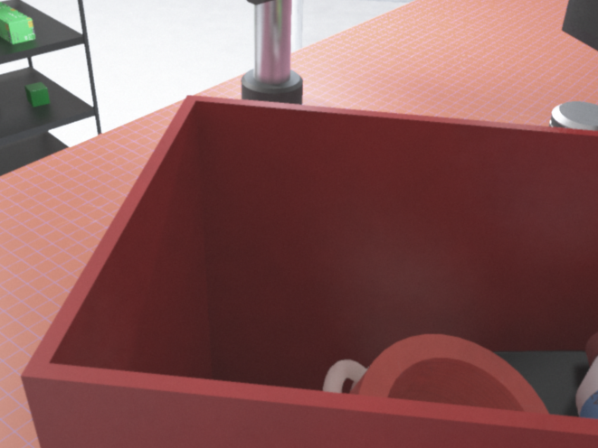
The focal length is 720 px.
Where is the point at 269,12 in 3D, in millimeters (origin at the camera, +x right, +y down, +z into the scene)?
(-32, -231, 790)

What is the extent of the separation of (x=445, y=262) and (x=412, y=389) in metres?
0.084

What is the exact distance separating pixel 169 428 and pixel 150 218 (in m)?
0.115

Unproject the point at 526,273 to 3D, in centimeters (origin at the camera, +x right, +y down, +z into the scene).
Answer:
(13.3, 2.9, 41.5)

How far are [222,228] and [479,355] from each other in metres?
0.164

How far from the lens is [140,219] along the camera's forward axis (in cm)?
30.4

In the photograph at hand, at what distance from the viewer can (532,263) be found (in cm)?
41.1

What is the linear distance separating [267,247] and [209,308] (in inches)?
2.52

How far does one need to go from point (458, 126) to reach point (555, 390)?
15.7cm

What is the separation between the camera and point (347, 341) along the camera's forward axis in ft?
1.521

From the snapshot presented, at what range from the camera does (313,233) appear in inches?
16.45

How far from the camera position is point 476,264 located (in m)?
0.416

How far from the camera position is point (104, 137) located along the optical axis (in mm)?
795

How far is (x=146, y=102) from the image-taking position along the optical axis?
92.96 inches

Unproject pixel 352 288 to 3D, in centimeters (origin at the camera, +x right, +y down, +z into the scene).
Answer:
(3.2, 3.9, 43.8)

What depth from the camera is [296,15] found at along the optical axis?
197.9 centimetres

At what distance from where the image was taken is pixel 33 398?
22.7 centimetres
